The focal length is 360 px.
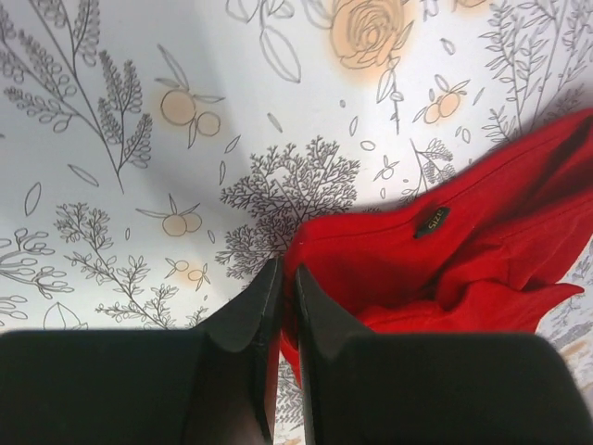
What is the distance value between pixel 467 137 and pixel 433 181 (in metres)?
0.02

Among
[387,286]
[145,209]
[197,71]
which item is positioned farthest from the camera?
[387,286]

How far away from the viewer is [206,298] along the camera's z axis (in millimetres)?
176

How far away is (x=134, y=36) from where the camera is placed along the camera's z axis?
0.324 feet

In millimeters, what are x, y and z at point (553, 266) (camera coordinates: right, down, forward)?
(179, 28, 243)

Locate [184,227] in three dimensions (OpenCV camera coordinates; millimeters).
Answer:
(-42, 1, 145)

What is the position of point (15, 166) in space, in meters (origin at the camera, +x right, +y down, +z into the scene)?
(-0.084, -0.018, 0.110)

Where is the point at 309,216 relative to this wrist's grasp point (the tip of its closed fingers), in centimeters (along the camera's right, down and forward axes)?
(1.0, -2.2, 1.3)

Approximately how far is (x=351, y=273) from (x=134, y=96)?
12.8 centimetres

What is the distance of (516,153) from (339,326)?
14.5 centimetres

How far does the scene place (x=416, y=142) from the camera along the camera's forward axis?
0.15m

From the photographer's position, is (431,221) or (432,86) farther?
(431,221)

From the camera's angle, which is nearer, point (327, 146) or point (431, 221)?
point (327, 146)

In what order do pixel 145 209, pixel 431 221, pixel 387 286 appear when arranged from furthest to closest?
pixel 387 286 → pixel 431 221 → pixel 145 209

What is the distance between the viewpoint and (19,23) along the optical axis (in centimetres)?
9.0

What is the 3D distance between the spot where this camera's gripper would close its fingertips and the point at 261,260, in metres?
0.03

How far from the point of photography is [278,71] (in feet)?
0.39

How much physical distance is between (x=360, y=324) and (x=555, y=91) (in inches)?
6.02

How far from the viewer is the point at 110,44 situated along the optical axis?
9.8cm

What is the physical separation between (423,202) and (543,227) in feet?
0.26

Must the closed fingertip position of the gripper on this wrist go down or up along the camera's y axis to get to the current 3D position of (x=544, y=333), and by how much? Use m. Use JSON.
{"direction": "down", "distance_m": 0.094}

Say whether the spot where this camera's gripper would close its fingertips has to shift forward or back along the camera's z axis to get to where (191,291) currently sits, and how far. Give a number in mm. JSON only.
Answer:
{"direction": "forward", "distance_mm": 19}

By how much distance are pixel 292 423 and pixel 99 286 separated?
0.23m

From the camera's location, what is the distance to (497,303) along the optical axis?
0.832 feet

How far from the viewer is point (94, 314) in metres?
0.16

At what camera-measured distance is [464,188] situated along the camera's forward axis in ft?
0.58
